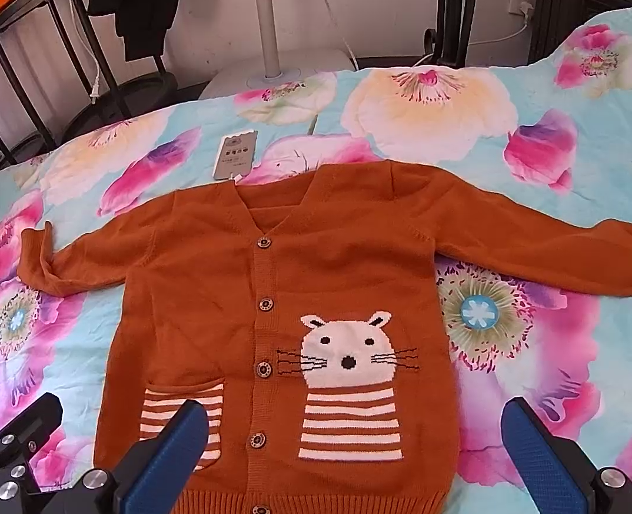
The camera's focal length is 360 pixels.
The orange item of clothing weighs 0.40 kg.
Is the distance from the camera to pixel (x=88, y=416) smaller than the distance from the camera to the white fan stand at (x=266, y=17)?
Answer: Yep
Give the 3D distance separating pixel (x=88, y=416) and the white fan stand at (x=266, y=17). In m, please. Digits only.
Answer: 0.701
Less than 0.4 m between the lens and pixel (x=232, y=6)?
Answer: Nope
Between pixel (x=81, y=294) and pixel (x=229, y=67), how much farther out is the latter? In m, please. Digits only.
Answer: 0.461
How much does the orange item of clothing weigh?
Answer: The orange item of clothing weighs 0.40 kg.
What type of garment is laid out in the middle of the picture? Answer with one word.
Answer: Cardigan
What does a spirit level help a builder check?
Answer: A spirit level shows whether a surface is perfectly horizontal or vertical.
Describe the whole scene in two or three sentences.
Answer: A rust-orange buttoned cardigan with a white animal design is spread out on a light blue cloth with large pink and cream flowers. Behind it are a white pole with a wide base and some black stands near a pale wall. Dark gripper fingers with blue pads reach in from the bottom corners.
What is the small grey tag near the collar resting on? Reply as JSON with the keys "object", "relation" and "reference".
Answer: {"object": "grey tag", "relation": "on", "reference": "floral cloth"}
